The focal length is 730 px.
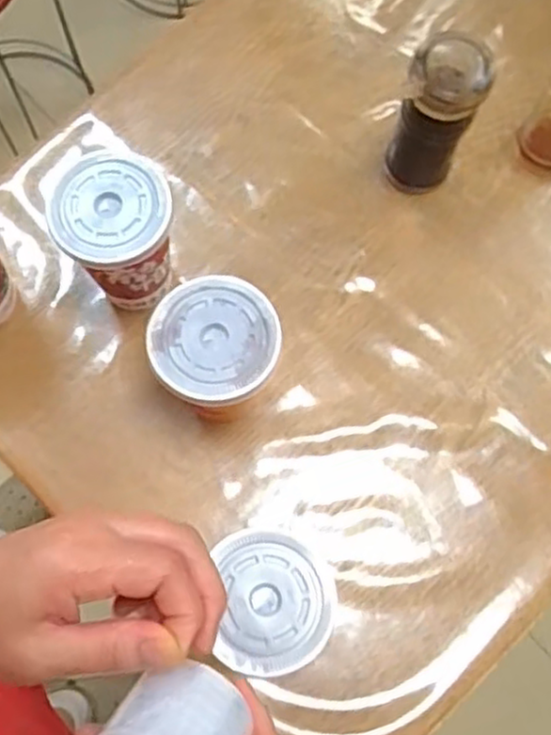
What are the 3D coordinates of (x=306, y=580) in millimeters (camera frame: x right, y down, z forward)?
(18, 130, 443)

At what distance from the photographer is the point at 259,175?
0.663 meters

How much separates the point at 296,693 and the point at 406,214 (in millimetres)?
406

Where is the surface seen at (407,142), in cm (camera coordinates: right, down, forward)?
(10.6, -18.2, 61.8)

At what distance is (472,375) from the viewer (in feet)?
2.008

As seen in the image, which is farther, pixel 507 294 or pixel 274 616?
pixel 507 294

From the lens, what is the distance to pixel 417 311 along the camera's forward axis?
2.061 feet

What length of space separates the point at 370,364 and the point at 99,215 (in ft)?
0.815

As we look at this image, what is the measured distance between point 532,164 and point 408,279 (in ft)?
0.499

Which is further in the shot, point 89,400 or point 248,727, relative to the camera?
point 89,400

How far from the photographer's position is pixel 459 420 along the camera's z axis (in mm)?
603

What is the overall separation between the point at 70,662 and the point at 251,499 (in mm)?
305

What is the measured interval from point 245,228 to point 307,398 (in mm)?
164

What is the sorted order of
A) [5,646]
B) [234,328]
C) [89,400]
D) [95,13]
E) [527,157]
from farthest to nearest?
[95,13], [527,157], [89,400], [234,328], [5,646]

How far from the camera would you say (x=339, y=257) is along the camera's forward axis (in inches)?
25.38

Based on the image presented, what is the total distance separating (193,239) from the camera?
64.1 cm

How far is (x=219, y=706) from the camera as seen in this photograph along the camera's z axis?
0.953 ft

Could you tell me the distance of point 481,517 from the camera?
580mm

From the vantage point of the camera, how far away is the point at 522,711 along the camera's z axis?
4.020ft

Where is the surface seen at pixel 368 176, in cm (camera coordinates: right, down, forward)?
(8.0, -16.7, 66.2)

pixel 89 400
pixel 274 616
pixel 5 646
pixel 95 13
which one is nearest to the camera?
pixel 5 646

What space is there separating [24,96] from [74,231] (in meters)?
1.333

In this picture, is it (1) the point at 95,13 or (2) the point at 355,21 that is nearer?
(2) the point at 355,21
